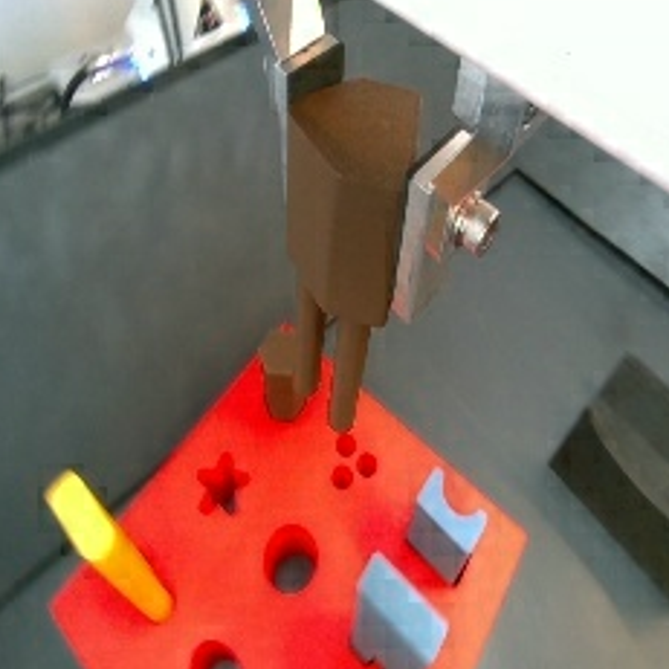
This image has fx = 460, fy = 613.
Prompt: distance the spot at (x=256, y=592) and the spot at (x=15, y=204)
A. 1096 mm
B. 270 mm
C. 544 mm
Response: B

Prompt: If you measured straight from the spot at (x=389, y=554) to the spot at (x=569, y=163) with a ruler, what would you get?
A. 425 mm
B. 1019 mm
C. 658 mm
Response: A

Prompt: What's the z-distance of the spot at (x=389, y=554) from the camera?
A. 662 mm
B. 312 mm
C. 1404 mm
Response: B

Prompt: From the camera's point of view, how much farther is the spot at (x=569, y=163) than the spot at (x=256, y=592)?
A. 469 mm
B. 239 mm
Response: B

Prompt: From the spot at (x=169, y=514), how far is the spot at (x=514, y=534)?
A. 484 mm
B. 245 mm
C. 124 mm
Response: B

